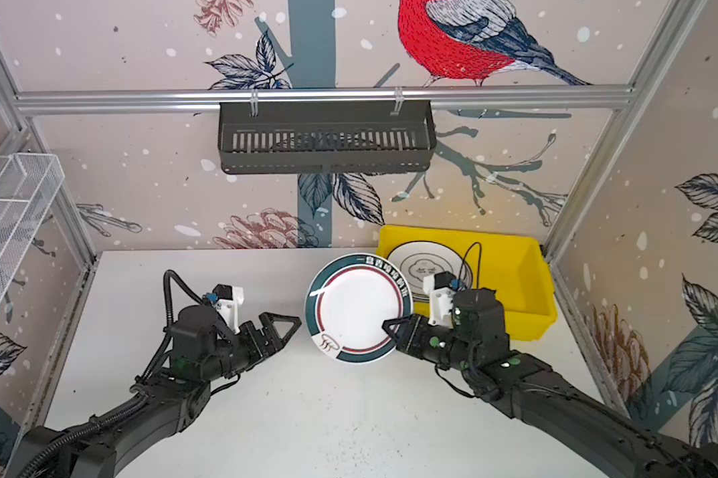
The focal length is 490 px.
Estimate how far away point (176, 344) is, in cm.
69.3
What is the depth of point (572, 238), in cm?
122.0
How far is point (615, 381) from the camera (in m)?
1.04
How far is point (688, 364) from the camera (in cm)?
83.1
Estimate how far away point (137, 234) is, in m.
1.25
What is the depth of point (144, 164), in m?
1.11
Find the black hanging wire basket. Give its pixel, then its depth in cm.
(272, 139), 110.4 cm
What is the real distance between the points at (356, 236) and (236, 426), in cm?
58.7
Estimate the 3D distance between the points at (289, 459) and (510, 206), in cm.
81.0
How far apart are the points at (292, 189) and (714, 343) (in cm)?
85.1
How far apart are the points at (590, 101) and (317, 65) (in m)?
0.55
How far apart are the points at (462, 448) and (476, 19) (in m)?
0.79
